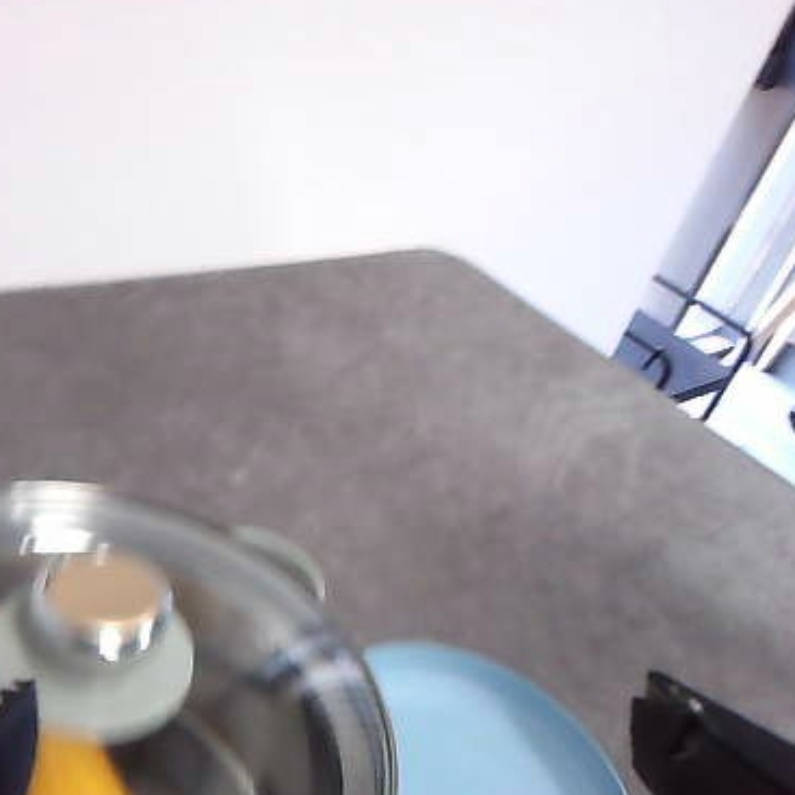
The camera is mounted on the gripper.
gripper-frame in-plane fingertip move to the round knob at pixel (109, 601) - 7.7 centimeters left; 7.3 centimeters down
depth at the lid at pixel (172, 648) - 34.9 centimeters
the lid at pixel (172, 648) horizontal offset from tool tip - 5.9 centimeters left
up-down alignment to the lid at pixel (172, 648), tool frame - 9.7 centimeters down
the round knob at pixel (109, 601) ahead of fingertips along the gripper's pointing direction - 18.4 centimeters
